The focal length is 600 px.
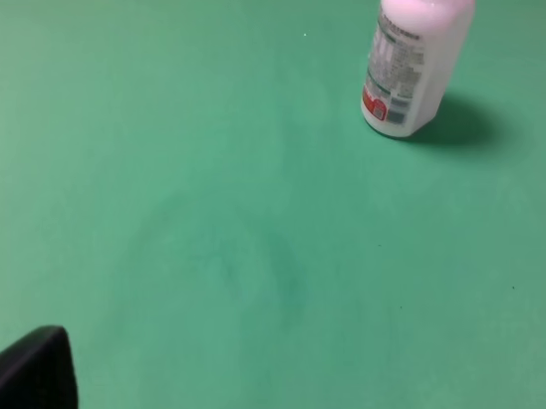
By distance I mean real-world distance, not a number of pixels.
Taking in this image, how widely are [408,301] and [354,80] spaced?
0.190 meters

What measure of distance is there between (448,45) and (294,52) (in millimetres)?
155

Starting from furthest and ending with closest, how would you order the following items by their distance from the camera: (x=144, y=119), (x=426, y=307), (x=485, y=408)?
(x=144, y=119) → (x=426, y=307) → (x=485, y=408)

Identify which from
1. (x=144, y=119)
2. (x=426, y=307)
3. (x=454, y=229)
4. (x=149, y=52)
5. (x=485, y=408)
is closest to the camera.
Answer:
(x=485, y=408)

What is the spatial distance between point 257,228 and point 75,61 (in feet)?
0.687

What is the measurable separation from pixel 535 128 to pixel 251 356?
0.277 metres

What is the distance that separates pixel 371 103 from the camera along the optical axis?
0.436 metres

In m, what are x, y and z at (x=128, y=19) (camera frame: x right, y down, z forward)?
(-0.121, -0.154, 0.512)

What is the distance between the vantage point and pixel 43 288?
379 mm

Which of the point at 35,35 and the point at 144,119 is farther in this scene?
the point at 35,35

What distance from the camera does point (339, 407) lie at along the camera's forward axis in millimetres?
344

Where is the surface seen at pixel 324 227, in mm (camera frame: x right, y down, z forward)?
(35, 15, 407)

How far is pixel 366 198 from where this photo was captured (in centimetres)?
42.1

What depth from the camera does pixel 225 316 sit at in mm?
371

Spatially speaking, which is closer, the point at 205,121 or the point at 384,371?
the point at 384,371

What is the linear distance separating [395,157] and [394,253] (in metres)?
0.080

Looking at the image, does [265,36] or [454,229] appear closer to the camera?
[454,229]

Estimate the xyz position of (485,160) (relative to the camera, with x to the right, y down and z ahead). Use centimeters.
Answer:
(15.5, -3.2, 44.2)

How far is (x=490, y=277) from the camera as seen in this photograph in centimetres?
39.1

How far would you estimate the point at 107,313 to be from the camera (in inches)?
14.60

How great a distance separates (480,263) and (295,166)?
14.2 cm

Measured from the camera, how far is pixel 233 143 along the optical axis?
17.48 inches

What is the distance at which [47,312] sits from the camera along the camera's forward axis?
0.370 meters
